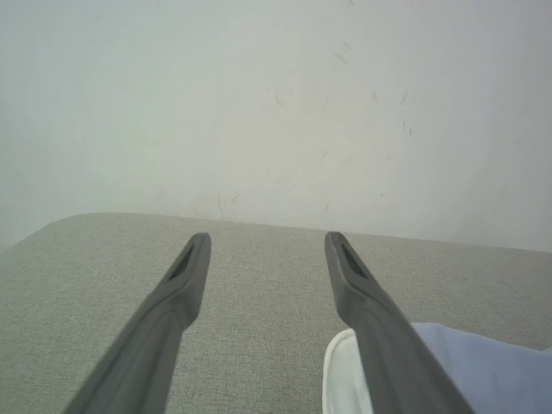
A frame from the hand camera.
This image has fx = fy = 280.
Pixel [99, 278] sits 343 millimetres from the camera.
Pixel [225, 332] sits 275 millimetres from the camera.
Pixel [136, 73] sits 616 millimetres from the camera.
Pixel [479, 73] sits 597 millimetres from the camera.
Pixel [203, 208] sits 725 millimetres from the camera.
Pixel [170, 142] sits 667 millimetres from the camera.
